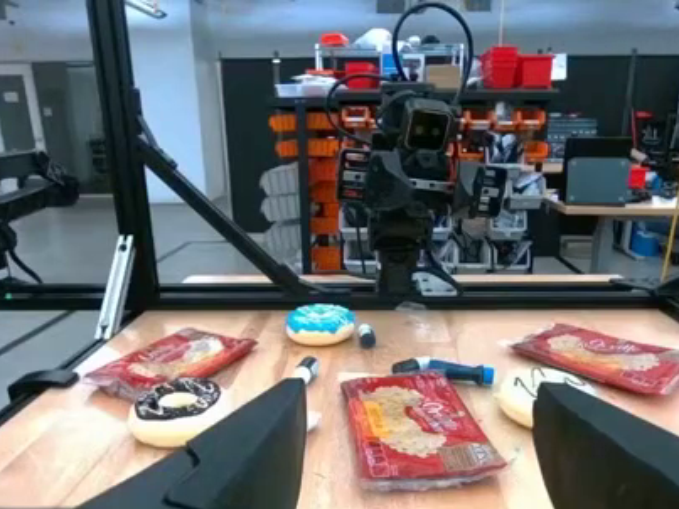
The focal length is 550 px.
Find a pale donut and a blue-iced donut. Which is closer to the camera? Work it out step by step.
Pale donut: pixel (181, 410), depth ~ 44.2 cm
Blue-iced donut: pixel (319, 322), depth ~ 64.0 cm
Comparison: 44.2 < 64.0
Closer to the camera: pale donut
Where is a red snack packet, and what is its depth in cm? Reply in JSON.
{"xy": [423, 449], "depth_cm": 40.7}
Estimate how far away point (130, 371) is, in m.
0.533
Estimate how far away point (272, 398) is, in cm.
9.5
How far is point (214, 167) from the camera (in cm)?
509.8
